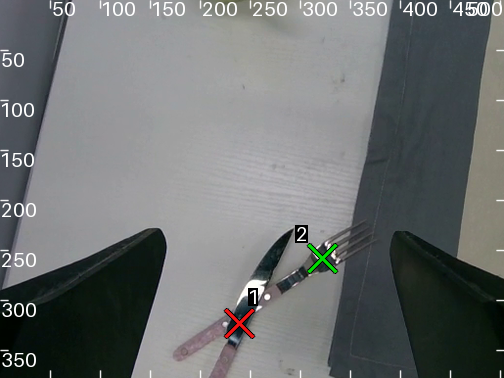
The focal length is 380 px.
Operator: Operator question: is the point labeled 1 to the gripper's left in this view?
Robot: yes
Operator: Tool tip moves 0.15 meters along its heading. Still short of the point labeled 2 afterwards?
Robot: no
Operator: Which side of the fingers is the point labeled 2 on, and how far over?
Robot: right by 0.033 meters
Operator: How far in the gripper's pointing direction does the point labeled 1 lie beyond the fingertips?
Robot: 0.047 meters
